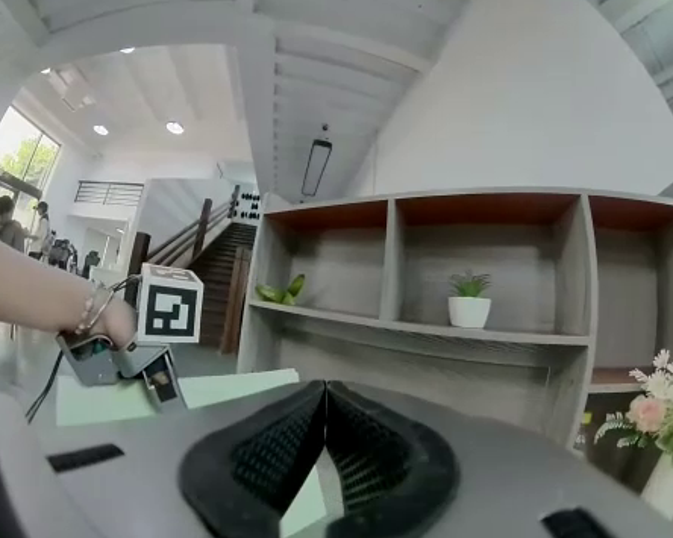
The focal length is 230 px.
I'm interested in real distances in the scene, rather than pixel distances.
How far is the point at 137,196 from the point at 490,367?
6.438 metres

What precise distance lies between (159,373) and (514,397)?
0.546 m

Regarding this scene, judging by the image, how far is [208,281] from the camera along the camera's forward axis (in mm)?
3525

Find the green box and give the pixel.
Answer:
(232, 394)

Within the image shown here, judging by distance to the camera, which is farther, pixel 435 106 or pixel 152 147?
pixel 152 147

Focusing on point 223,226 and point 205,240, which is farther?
point 223,226

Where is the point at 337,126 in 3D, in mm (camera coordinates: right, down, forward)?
(14, -1508, 2187)

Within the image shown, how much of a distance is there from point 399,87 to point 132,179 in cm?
532.8

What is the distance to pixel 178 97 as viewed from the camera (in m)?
2.789

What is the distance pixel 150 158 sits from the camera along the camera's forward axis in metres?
3.865

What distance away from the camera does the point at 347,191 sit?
10.491 feet

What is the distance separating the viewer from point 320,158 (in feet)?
7.295

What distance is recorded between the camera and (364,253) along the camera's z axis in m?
0.526

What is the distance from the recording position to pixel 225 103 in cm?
306.8

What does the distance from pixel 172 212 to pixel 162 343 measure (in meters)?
3.816

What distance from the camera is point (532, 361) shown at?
318 millimetres

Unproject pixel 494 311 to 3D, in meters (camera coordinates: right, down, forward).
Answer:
(0.300, 0.079, 0.379)

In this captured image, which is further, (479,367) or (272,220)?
(272,220)
